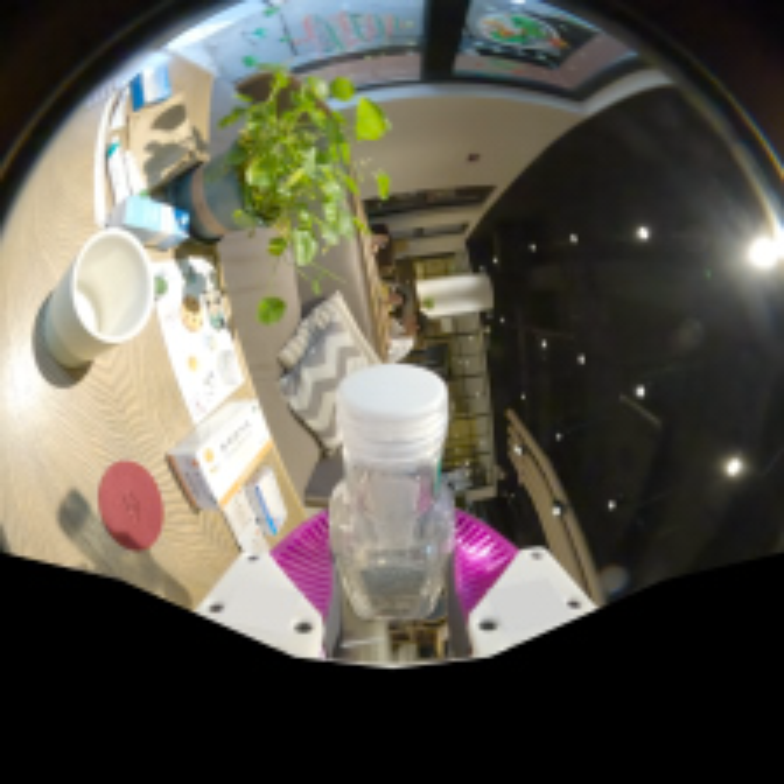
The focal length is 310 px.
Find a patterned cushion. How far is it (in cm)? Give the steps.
Pixel: (334, 355)
Endpoints: (304, 420), (356, 345)
Size in the image = sqrt((356 - 304)^2 + (420 - 345)^2) = 91 px
Physical size: about 36.3 cm
Distance from the camera = focal length * physical size / size in the image = 310 * 36.3 / 91 = 123.7 cm
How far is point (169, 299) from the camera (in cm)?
28.7
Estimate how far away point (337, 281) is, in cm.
127.9
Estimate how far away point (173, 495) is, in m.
0.258
